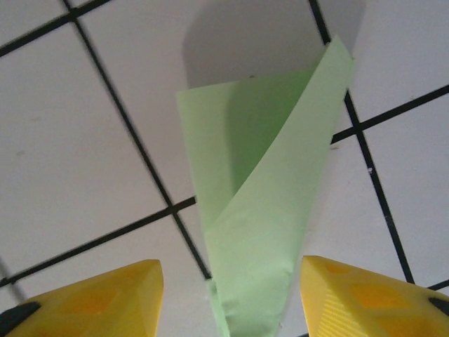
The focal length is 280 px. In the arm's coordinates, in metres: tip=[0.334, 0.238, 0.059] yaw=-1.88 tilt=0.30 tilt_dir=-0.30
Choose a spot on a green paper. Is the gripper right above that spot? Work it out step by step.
Green paper: pixel (257, 133)
Where the gripper would land: (229, 222)
Gap right in the picture: about 0.015 m
Gap up in the picture: about 0.045 m
Picture right, in the arm's axes = (cos(yaw), sin(yaw)) = (cos(-1.88), sin(-1.88)) = (-0.304, -0.953)
Picture up, in the arm's axes = (-sin(yaw), cos(yaw)) = (0.953, -0.304)
Move = gap right * picture right + gap up * picture up = 0.015 * (-0.304, -0.953) + 0.045 * (0.953, -0.304) = (0.038, -0.028) m
Goal = tip + move = (0.334, 0.238) + (0.038, -0.028) = (0.372, 0.210) m
Length of the move = sqrt(0.038^2 + (-0.028)^2) = 0.047 m
Lined up (within 0.02 m)? 0.047 >= 0.02, so no
